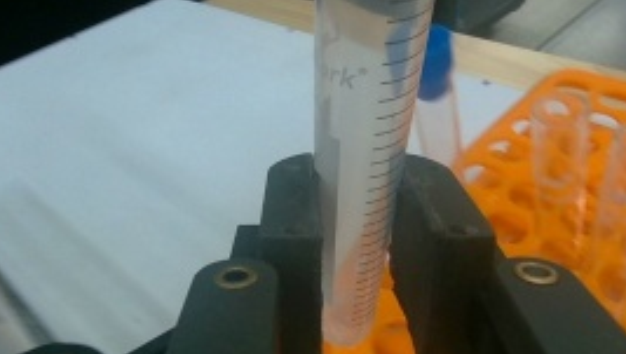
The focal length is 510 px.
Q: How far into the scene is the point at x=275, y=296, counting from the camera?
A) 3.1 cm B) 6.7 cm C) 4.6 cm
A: B) 6.7 cm
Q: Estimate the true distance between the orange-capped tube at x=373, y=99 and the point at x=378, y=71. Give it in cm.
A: 0.4 cm
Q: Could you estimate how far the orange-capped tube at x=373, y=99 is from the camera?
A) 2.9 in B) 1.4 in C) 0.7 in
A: A) 2.9 in
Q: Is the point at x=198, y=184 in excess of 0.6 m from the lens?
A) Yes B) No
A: B) No
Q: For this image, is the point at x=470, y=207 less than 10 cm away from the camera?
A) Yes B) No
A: A) Yes
